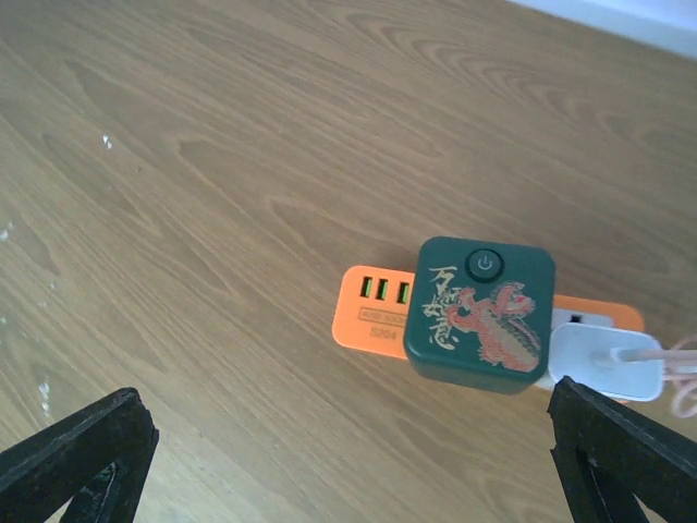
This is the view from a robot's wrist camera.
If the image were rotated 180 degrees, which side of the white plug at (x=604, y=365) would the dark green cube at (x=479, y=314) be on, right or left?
Right

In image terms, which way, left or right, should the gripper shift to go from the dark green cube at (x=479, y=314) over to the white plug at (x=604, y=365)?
Right

